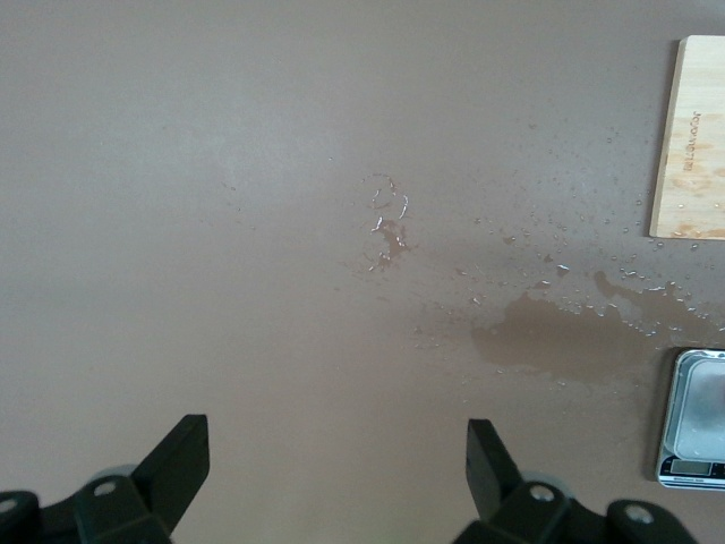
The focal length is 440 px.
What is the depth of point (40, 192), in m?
0.579
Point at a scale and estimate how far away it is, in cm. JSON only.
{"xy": [691, 464], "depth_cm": 59.9}
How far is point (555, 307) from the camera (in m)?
0.591
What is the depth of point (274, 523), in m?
0.661
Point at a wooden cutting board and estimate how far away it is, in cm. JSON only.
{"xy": [688, 210], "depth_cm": 55.0}
